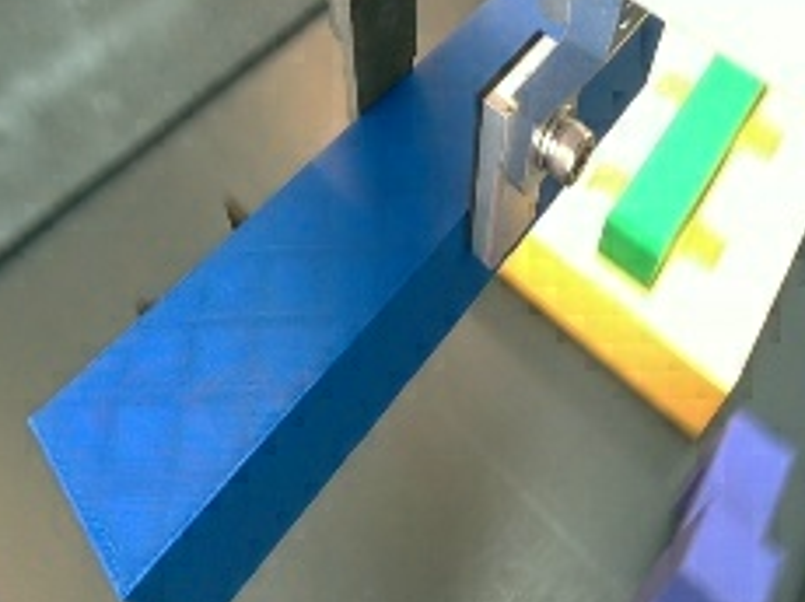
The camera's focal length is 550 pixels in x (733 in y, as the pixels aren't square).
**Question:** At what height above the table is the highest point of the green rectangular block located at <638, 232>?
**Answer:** 8.2 cm.

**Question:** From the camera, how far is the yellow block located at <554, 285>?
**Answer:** 37.5 cm.

